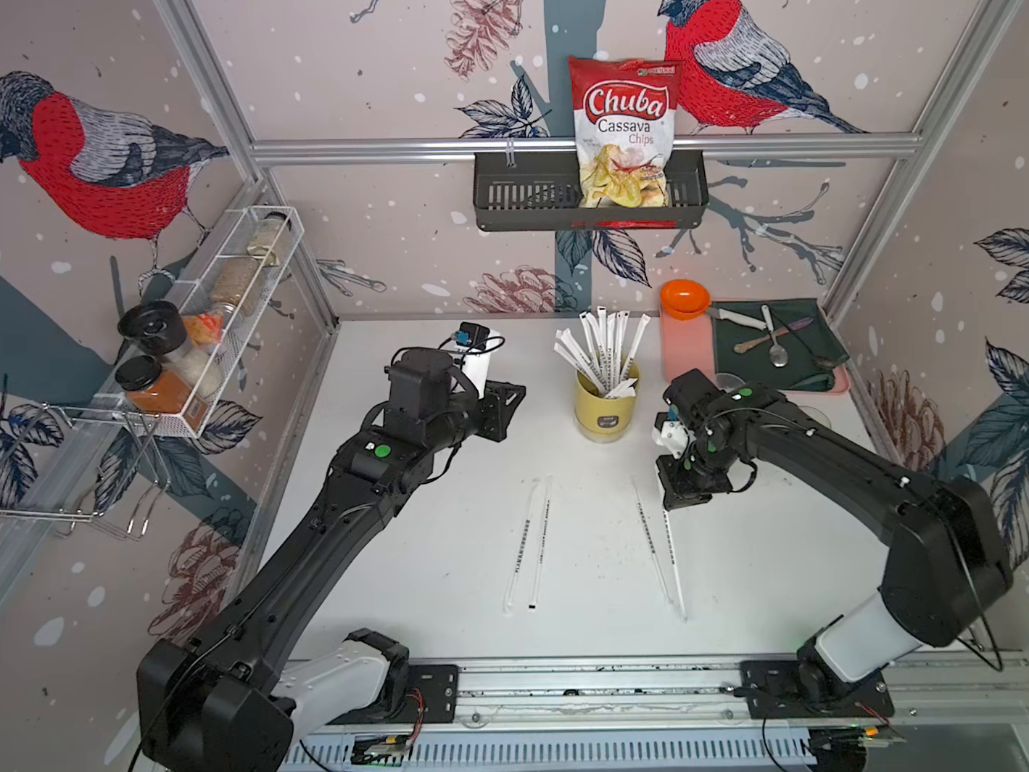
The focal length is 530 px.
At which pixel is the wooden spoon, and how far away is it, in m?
(740, 349), 1.159 m
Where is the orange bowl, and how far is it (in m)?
(680, 299), 1.204 m
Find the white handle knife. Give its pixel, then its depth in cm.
(723, 313), 121.8 cm
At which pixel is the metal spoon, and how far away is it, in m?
(779, 356), 1.146 m
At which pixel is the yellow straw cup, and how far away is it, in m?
(601, 419), 0.940 m
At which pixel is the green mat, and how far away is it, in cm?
(799, 348), 115.4 cm
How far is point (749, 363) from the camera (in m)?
1.138
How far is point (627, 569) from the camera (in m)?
0.863
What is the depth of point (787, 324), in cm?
120.3
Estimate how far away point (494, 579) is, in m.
0.849
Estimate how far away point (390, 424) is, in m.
0.577
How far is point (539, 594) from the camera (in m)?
0.836
